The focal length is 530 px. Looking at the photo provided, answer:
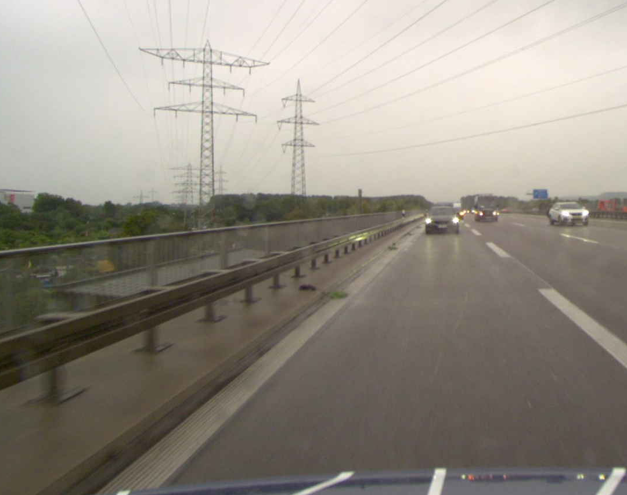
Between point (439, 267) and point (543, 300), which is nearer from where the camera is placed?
point (543, 300)

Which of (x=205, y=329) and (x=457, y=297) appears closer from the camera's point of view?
(x=205, y=329)

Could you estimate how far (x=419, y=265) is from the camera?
14.2 m

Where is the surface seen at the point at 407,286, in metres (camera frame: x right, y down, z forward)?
(1.95, 0.80, 10.69)

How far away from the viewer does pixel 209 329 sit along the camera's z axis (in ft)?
23.5

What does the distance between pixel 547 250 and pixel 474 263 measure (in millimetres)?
4731

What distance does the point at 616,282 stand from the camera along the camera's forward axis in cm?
997

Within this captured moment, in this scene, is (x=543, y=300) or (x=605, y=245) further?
(x=605, y=245)

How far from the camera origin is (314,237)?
16122 millimetres

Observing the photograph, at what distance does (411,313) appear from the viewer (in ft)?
26.9

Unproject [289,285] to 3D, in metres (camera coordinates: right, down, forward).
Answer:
(-0.36, 0.73, 10.79)

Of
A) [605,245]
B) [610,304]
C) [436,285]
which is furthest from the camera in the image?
[605,245]

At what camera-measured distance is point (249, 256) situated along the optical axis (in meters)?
11.1

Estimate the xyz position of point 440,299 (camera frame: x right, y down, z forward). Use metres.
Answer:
(2.21, 0.93, 8.98)

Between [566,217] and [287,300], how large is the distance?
29918 mm

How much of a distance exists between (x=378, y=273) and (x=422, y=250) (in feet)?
20.4

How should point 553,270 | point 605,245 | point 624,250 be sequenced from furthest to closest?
1. point 605,245
2. point 624,250
3. point 553,270

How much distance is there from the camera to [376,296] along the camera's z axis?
32.2ft

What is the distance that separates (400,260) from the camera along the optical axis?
15.5m

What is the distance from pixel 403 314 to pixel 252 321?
2157 millimetres

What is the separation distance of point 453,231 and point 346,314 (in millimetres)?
22807

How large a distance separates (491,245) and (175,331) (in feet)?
57.8

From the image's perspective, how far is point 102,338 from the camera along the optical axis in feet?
15.1
